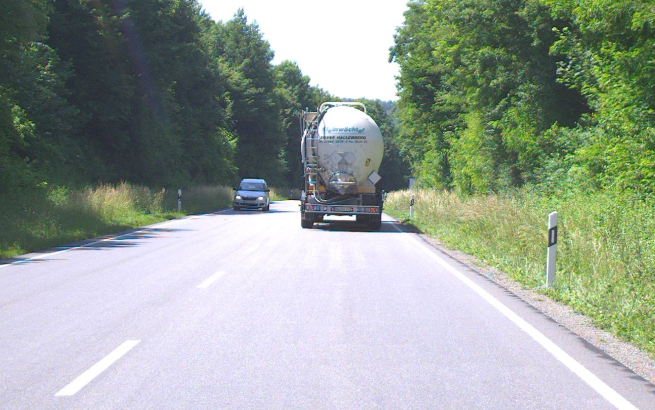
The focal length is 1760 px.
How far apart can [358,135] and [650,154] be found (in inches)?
627

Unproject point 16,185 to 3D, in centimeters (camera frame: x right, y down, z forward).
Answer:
(-996, -60, 5656)

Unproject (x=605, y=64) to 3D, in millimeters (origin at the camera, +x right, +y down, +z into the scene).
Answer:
(7683, -3852, 48522)

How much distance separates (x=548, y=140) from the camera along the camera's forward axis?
197 ft

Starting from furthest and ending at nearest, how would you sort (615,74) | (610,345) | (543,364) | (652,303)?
1. (615,74)
2. (652,303)
3. (610,345)
4. (543,364)

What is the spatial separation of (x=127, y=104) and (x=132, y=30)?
4014mm

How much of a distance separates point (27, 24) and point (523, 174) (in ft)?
86.1

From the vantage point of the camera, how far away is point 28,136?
202ft

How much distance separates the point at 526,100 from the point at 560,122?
3334mm

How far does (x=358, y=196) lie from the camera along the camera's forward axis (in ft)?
173

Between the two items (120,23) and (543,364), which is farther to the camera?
(120,23)

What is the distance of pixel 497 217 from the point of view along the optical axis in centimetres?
4036

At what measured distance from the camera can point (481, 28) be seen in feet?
222

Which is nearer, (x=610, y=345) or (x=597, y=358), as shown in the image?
(x=597, y=358)

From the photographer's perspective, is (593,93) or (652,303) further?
(593,93)

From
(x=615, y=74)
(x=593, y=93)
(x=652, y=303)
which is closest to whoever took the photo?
(x=652, y=303)

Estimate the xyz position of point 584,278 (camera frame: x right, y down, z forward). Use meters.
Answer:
(3.78, 1.08, 25.91)

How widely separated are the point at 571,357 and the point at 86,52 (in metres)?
65.4

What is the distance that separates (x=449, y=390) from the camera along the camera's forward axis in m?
12.6

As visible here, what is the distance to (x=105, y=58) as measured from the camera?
78594mm

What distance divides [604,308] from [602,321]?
951mm

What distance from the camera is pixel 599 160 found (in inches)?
1767

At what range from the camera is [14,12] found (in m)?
50.0
